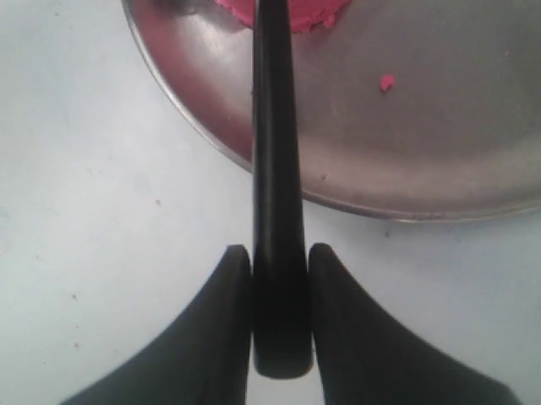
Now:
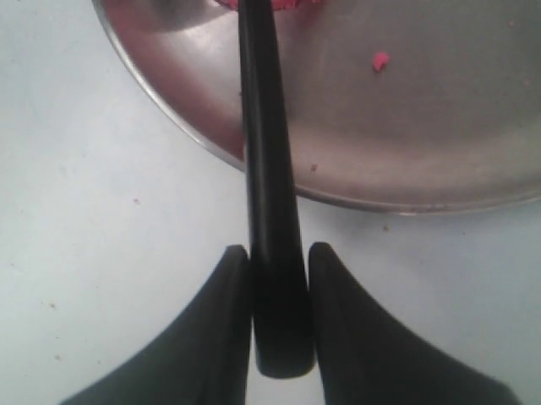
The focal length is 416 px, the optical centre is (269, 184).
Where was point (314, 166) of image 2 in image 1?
[324, 175]
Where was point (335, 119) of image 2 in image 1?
[343, 132]
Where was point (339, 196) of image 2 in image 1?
[346, 202]
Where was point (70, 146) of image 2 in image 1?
[97, 149]
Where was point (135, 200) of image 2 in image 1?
[157, 201]
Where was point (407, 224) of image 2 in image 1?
[407, 231]
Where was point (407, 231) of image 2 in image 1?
[407, 238]
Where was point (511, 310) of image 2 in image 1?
[502, 314]
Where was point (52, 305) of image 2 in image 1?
[74, 296]
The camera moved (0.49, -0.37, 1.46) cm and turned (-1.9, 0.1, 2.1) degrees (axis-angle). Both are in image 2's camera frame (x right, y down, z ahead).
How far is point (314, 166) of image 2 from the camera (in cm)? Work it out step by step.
Same point in image 1: (324, 175)
Lens distortion: small
Corrected for the turn = (324, 175) rotated by (1.9, -0.1, -2.1) degrees = (323, 159)
Disparity in x = 323 - 314 = 9 px, too small to triangulate
Estimated depth ≈ 16.2 cm
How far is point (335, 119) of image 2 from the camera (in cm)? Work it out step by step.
Same point in image 1: (343, 132)
Lens distortion: small
Corrected for the turn = (343, 132) rotated by (1.9, -0.1, -2.1) degrees = (340, 115)
Disparity in x = 340 - 335 = 5 px, too small to triangulate
Estimated depth ≈ 16.7 cm
